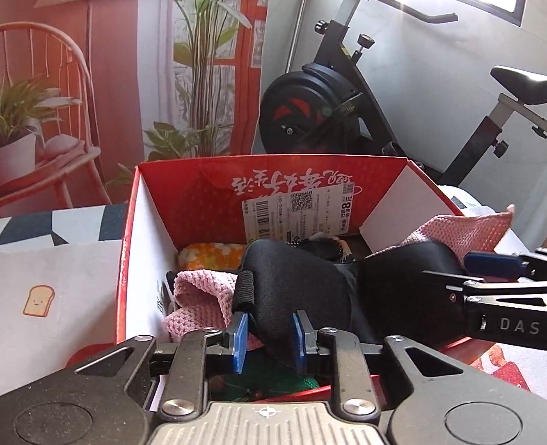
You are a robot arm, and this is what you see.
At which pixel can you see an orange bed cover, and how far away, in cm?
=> Not in frame
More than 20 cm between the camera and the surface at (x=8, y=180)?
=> Yes
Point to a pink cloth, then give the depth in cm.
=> (x=200, y=299), 19.7 cm
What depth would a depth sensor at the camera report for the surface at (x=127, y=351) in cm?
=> 8.3 cm
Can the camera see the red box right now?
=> Yes
